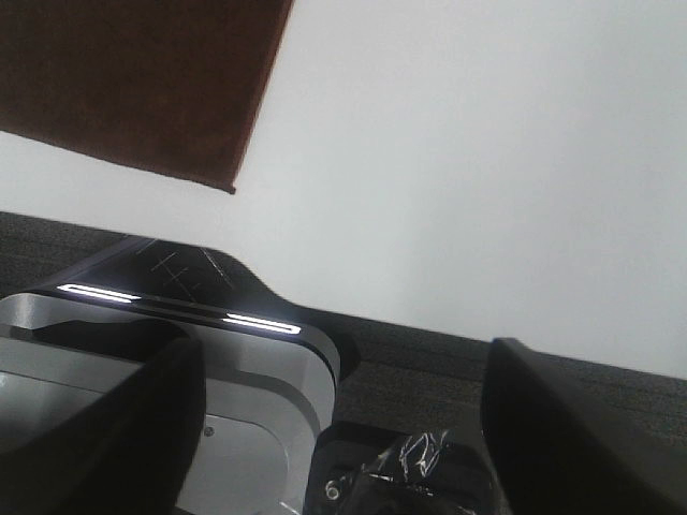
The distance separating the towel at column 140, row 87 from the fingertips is twenty-seven centimetres.
